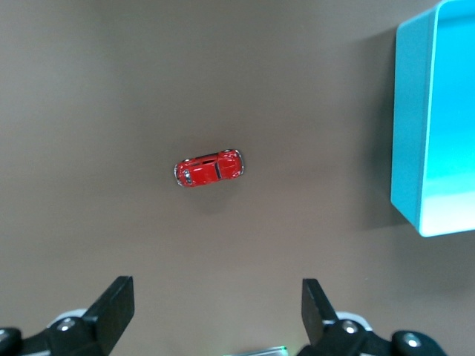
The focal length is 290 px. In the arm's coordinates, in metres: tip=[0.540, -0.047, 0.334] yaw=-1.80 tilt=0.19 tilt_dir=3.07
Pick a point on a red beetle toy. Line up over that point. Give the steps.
Red beetle toy: at (208, 168)
Going straight down, the gripper lands at: (224, 159)
Error right in the picture ≈ -0.025 m
Error up in the picture ≈ -0.013 m
Picture right, in the arm's axes = (cos(yaw), sin(yaw)) = (cos(-1.80), sin(-1.80)) = (-0.227, -0.974)
Picture up, in the arm's axes = (-sin(yaw), cos(yaw)) = (0.974, -0.227)
Move = error right * picture right + error up * picture up = -0.025 * (-0.227, -0.974) + (-0.013) * (0.974, -0.227) = (-0.007, 0.027) m
New position = tip + move = (0.540, -0.047) + (-0.007, 0.027) = (0.533, -0.020) m
Length of the move = sqrt((-0.007)^2 + 0.027^2) = 0.028 m
Lined up already (within 0.02 m)? 0.028 >= 0.02, so no
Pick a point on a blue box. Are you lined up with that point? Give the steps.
Blue box: at (413, 125)
Going straight down, the gripper lands at: (224, 159)
Error right in the picture ≈ 0.273 m
Error up in the picture ≈ 0.055 m
Picture right, in the arm's axes = (cos(yaw), sin(yaw)) = (cos(-1.80), sin(-1.80)) = (-0.227, -0.974)
Picture up, in the arm's axes = (-sin(yaw), cos(yaw)) = (0.974, -0.227)
Move = error right * picture right + error up * picture up = 0.273 * (-0.227, -0.974) + 0.055 * (0.974, -0.227) = (-0.008, -0.278) m
New position = tip + move = (0.540, -0.047) + (-0.008, -0.278) = (0.532, -0.325) m
Length of the move = sqrt((-0.008)^2 + (-0.278)^2) = 0.278 m
Lined up (within 0.02 m)? 0.278 >= 0.02, so no
